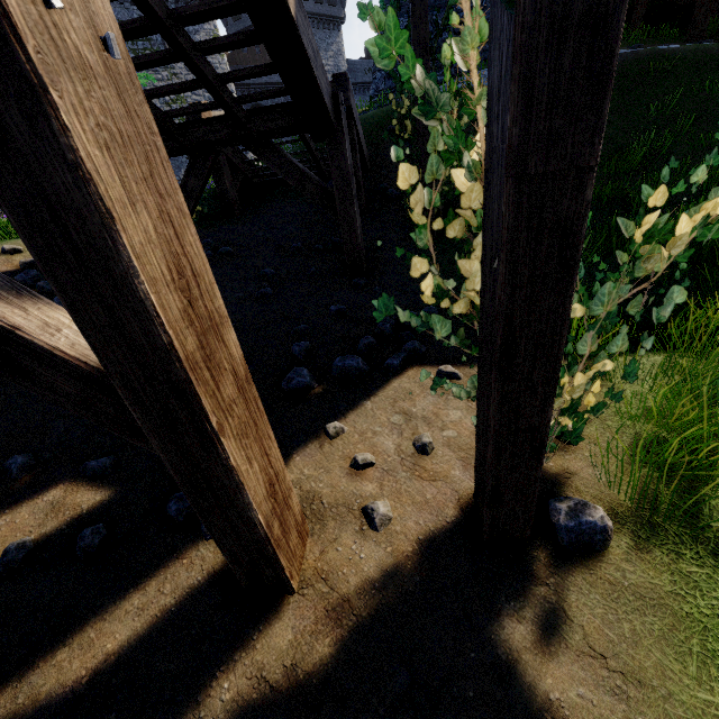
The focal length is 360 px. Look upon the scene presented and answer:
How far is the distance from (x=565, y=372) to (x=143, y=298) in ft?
7.18

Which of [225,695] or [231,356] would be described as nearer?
[231,356]

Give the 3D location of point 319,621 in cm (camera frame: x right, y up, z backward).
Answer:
(-20, -134, -184)

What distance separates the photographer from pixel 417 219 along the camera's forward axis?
1514 millimetres

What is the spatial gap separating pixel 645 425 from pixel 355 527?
7.44 feet

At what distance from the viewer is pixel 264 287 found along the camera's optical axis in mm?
5629

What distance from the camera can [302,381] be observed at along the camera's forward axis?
345 centimetres

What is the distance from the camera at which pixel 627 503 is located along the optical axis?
2.20m

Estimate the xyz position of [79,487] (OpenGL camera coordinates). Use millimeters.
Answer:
(-2044, -930, -2621)

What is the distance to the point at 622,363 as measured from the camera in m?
3.31

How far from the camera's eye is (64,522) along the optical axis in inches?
94.0

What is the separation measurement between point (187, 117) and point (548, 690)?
375 inches

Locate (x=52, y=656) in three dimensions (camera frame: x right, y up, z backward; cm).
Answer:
(-153, -148, -179)

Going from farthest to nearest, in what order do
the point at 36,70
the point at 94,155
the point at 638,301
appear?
the point at 638,301 > the point at 94,155 > the point at 36,70

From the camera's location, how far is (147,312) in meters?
1.06

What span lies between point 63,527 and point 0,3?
9.00 ft

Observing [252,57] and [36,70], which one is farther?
[252,57]

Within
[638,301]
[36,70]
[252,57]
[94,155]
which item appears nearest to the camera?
[36,70]

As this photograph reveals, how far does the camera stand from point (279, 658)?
172 centimetres

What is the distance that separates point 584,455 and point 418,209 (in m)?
2.14

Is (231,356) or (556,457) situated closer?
(231,356)

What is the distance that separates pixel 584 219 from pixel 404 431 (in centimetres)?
213

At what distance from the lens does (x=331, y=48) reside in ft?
150
